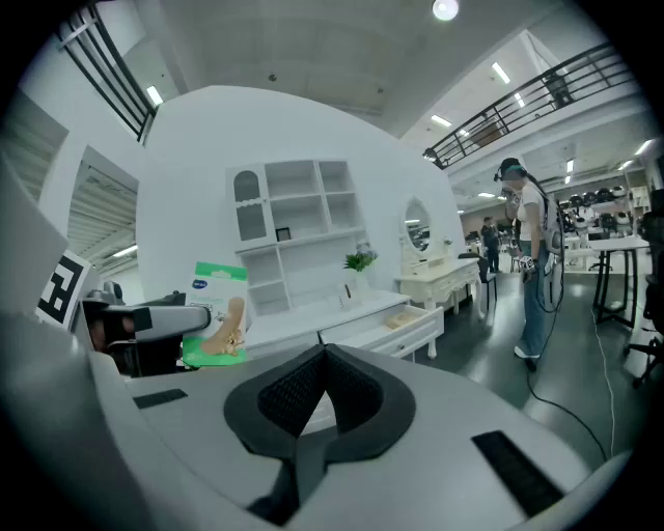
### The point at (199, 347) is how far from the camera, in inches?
Roughly 5.0 in from the viewpoint.

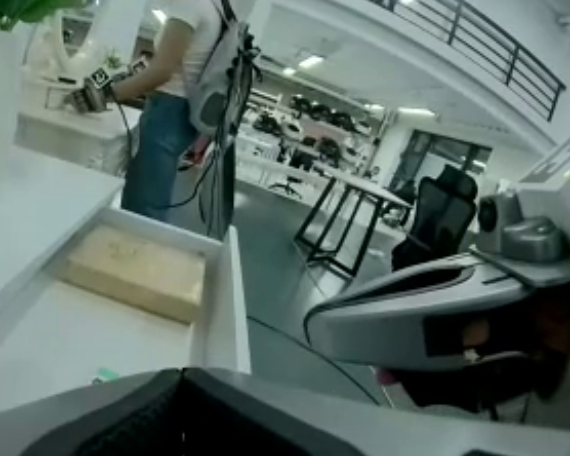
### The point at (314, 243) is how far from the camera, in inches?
Roughly 114.7 in from the viewpoint.

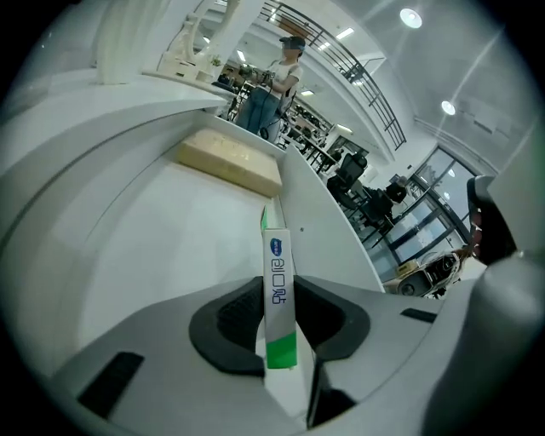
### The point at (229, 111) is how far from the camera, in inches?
Roughly 48.1 in from the viewpoint.

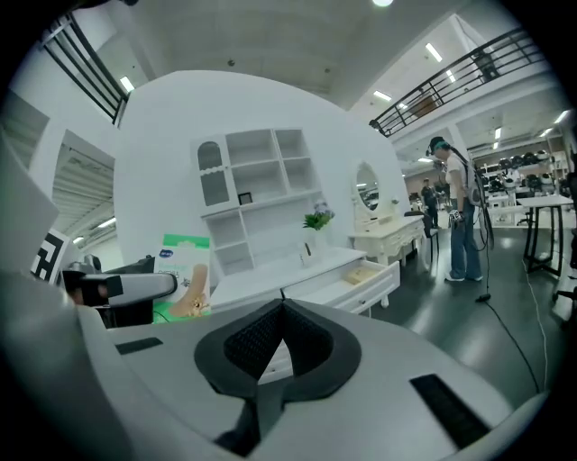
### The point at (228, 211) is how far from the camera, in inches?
Roughly 37.4 in from the viewpoint.

